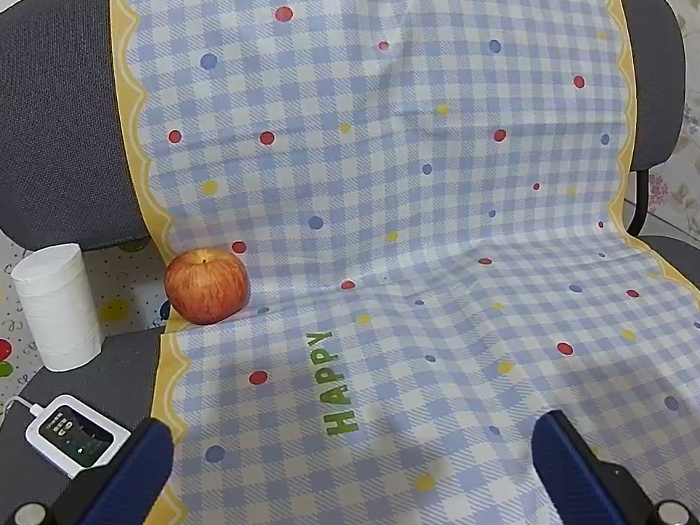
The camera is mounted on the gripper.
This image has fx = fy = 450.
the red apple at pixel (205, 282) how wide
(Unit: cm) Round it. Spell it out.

eight centimetres

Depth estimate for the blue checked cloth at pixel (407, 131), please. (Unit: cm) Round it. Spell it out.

forty-two centimetres

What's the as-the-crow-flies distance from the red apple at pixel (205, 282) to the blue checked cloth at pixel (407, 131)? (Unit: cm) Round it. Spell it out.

twenty-four centimetres

